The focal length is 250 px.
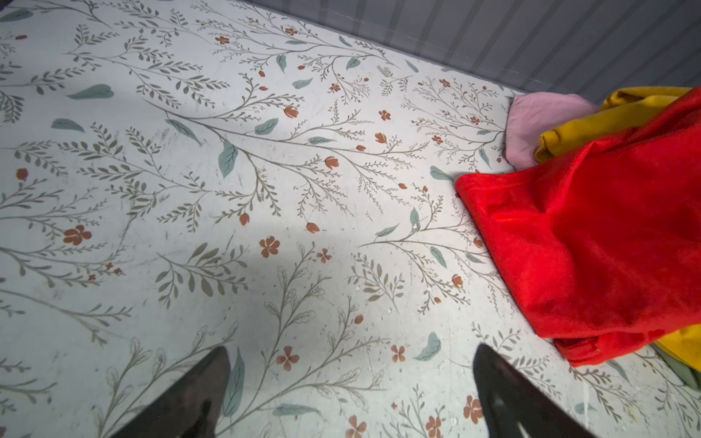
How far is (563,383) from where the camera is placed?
215 mm

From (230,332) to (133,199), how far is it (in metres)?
0.124

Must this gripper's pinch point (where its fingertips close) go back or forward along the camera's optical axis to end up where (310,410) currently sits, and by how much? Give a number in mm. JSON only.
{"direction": "forward", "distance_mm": 67}

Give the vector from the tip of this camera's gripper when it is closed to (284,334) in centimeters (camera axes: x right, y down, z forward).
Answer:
(-4.6, 2.7, 8.3)

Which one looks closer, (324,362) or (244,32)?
(324,362)

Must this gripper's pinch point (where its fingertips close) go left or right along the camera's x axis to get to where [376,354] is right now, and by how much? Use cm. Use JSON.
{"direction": "right", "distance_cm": 2.0}

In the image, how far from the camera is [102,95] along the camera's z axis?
222 millimetres

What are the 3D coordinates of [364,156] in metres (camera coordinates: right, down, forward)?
(0.015, -0.064, 0.272)

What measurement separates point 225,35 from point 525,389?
1.304 feet

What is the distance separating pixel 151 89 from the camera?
0.238 metres

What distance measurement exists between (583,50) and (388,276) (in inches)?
20.74

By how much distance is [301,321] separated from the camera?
183mm

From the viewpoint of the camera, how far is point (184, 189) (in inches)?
8.01

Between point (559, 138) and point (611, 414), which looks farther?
point (559, 138)

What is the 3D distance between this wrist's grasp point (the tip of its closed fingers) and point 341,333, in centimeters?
9.8

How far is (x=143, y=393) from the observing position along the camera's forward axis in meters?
0.144

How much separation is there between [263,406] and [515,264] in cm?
24.0

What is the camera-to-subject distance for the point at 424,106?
0.341m

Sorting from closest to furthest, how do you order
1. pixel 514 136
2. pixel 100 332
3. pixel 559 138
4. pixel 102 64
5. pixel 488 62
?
pixel 100 332
pixel 102 64
pixel 559 138
pixel 514 136
pixel 488 62

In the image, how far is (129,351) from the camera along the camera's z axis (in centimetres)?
15.1

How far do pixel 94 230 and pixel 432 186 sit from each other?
0.973ft

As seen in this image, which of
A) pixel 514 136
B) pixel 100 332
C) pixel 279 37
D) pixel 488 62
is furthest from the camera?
pixel 488 62

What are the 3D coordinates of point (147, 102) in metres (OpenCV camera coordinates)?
(-0.191, -0.103, 0.231)

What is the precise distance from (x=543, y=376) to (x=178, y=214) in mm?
330

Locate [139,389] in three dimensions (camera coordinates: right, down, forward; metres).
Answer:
(-0.125, 0.094, 0.145)

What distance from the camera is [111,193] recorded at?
0.615 feet

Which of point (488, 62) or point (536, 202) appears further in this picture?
point (488, 62)
